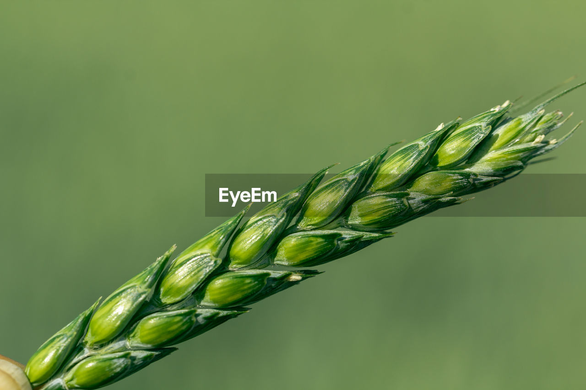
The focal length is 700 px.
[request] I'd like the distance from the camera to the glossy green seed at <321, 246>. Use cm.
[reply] 7.0 centimeters.
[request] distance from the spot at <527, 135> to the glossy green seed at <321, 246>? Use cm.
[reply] It comes to 2.4 centimeters.
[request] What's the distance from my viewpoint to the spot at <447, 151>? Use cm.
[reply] It's roughly 7.2 centimeters from the lens.
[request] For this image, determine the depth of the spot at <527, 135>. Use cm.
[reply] About 7.2 centimeters from the camera.
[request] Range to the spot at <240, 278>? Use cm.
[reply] It's roughly 6.8 centimeters from the lens.
